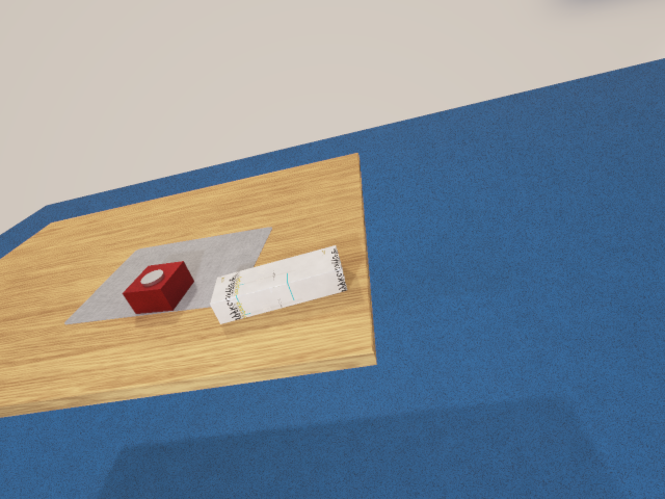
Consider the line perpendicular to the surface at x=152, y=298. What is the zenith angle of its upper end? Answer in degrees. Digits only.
90

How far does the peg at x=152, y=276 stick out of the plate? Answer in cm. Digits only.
0.7

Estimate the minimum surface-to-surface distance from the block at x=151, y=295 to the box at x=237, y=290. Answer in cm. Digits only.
10.5

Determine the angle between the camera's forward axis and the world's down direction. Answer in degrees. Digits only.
60

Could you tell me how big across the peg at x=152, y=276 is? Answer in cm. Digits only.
4.4

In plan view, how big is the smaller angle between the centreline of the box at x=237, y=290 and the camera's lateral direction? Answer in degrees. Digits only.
6

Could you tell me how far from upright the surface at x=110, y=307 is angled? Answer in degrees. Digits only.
90

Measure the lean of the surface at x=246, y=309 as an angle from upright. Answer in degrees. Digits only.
0

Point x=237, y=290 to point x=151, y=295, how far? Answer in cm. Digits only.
19.6

